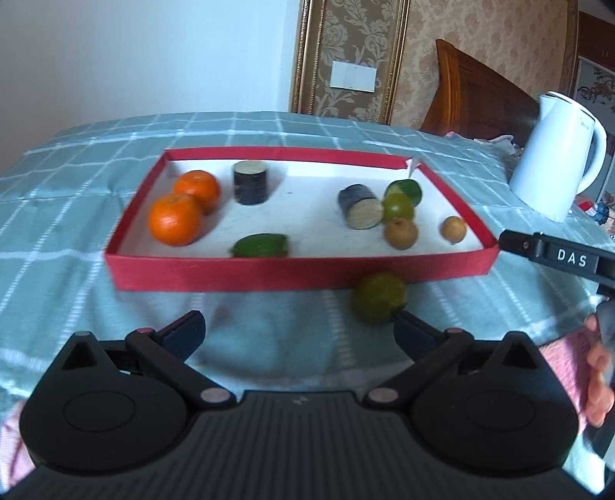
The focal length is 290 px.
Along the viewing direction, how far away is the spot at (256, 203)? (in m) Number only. 0.268
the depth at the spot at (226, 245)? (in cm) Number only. 22.0
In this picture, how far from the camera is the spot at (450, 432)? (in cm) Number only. 4.3
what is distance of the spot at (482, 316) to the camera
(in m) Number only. 0.190
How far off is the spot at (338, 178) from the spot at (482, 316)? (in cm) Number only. 22.4
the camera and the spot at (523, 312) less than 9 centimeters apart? No
